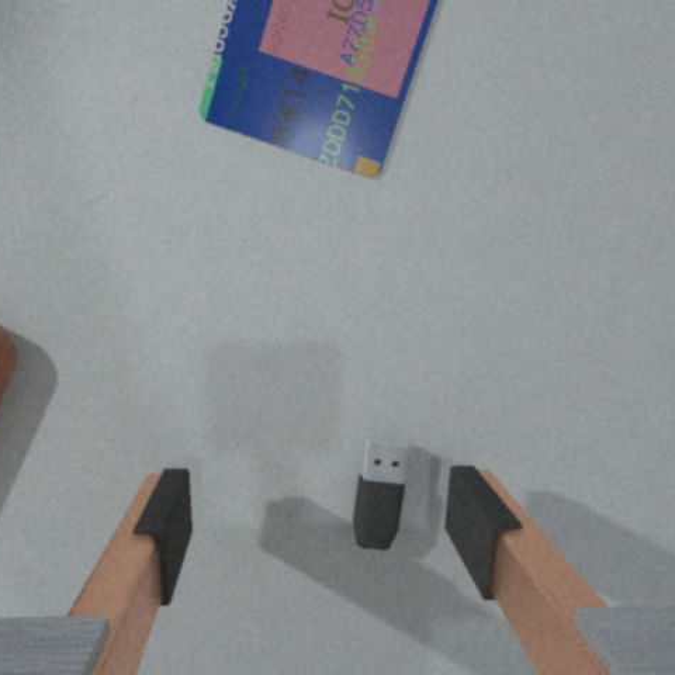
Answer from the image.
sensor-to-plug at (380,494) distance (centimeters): 13.0
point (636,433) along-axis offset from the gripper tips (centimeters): 1.4
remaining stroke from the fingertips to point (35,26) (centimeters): 3.0
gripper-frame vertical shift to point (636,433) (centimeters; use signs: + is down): -1.2
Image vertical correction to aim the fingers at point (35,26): up
